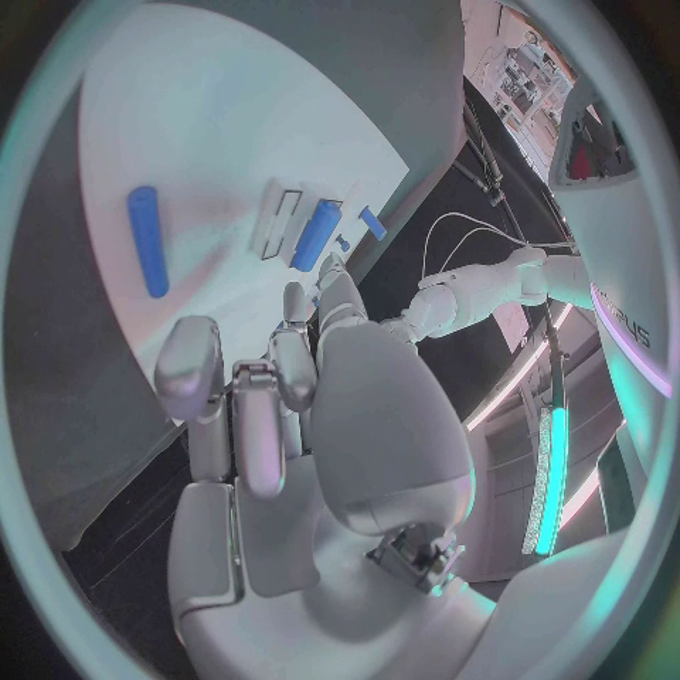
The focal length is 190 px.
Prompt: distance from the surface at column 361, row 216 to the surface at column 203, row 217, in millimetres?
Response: Roughly 206 mm.

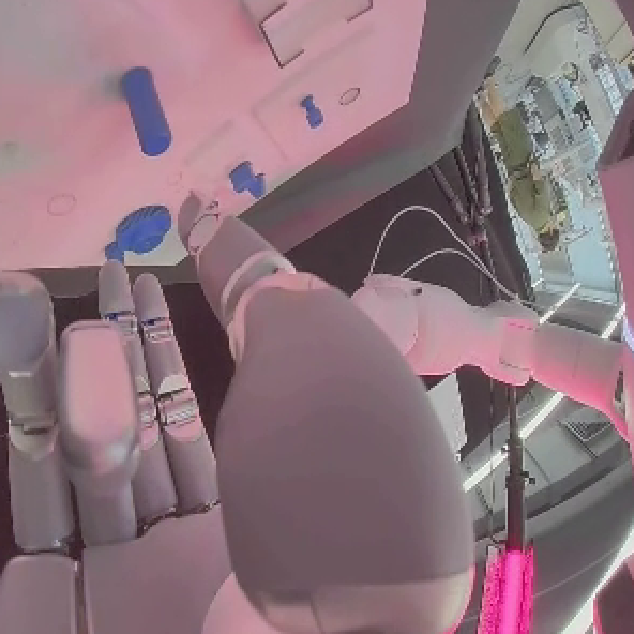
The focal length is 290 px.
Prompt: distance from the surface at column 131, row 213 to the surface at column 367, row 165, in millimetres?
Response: Roughly 382 mm.

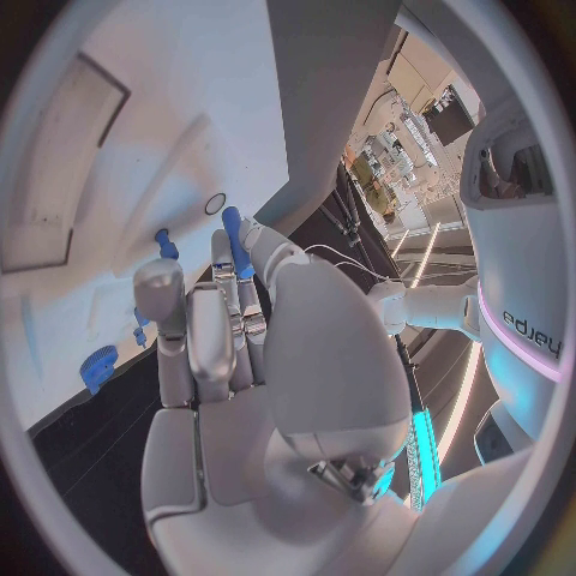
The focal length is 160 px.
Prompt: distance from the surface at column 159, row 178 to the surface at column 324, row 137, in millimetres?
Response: Roughly 200 mm.

